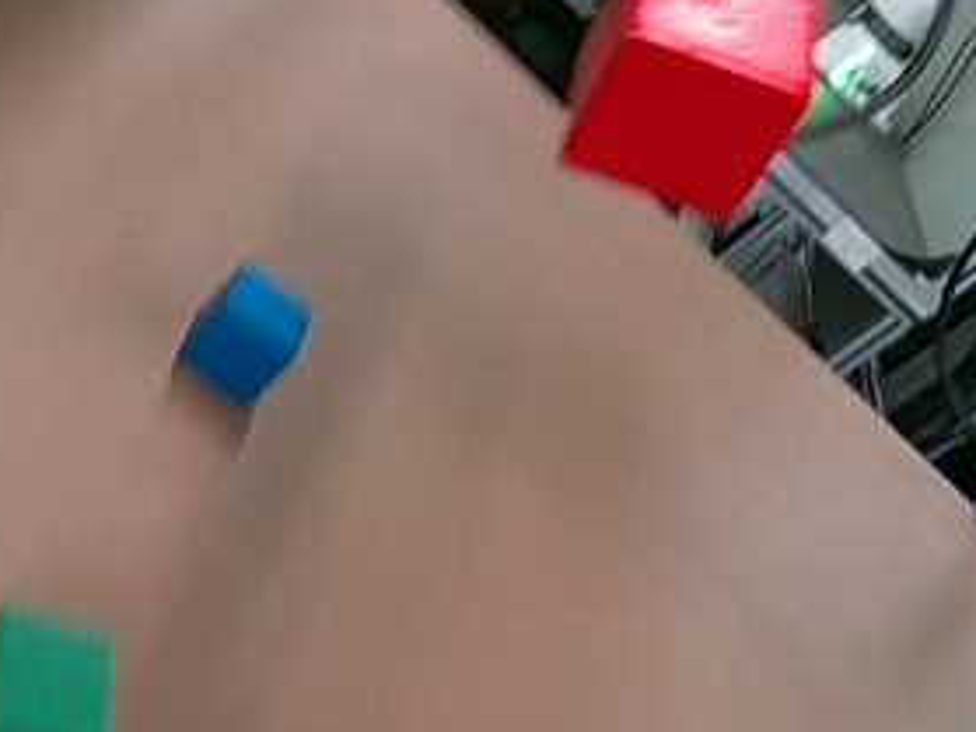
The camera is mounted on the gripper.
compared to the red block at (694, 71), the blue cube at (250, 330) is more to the left in this shot.
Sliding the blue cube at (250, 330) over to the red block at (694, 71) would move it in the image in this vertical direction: up.
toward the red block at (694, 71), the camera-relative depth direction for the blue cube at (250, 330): closer
